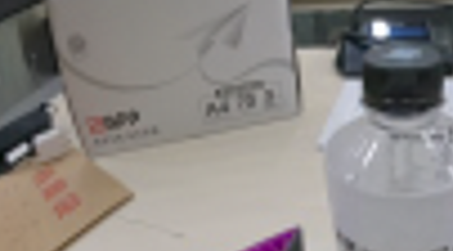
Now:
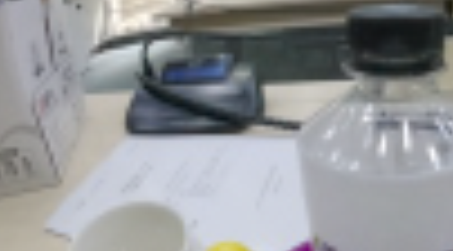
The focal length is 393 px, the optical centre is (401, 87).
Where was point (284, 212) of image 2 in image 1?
out of view
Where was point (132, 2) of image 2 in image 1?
out of view
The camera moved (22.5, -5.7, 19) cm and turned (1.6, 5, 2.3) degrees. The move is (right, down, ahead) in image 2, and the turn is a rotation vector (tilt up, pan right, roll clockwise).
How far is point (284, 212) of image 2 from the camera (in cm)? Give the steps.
Match in image 1: out of view, so can't triangulate
Depth by eye ≈ 31.2 cm
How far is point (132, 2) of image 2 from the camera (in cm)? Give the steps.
Match in image 1: out of view, so can't triangulate
Depth by eye ≈ 421.2 cm
